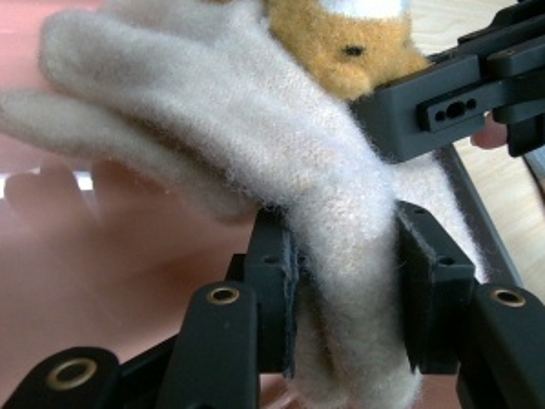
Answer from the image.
Out of the spot at pixel (10, 207) and the cream glove located at (221, 137), closest to the camera is the cream glove located at (221, 137).
The distance from the camera to the spot at pixel (61, 249) is 17 centimetres.
The photo places the spot at pixel (26, 35) at a depth of 19 centimetres.
The range from the camera to the spot at pixel (13, 79) is 18 centimetres.
In camera coordinates, the spot at pixel (0, 143) has a depth of 17 centimetres.
The photo places the spot at pixel (163, 48) at a depth of 9 centimetres.
In this image, the depth of the spot at pixel (241, 68) is roughly 11 centimetres.
The vector from the spot at pixel (241, 68) to the spot at pixel (10, 207) has a length of 12 centimetres.
